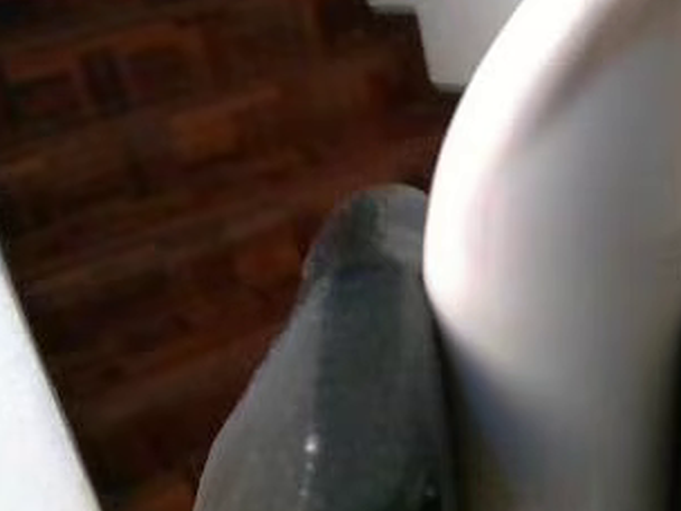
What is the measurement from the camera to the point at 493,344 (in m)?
0.07

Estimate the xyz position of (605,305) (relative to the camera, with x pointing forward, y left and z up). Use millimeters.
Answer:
(62, -19, -4)

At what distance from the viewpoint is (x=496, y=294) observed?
0.209 feet

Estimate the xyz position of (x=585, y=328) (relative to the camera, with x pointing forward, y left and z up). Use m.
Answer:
(0.063, -0.018, -0.005)

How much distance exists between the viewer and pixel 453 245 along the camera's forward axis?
0.213 feet

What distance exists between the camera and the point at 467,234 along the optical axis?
64mm

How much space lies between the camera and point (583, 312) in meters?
0.06

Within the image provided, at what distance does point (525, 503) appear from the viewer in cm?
7.2

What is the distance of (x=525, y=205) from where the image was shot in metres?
0.06

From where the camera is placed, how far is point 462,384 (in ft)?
0.23

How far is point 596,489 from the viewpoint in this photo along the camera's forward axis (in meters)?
0.07
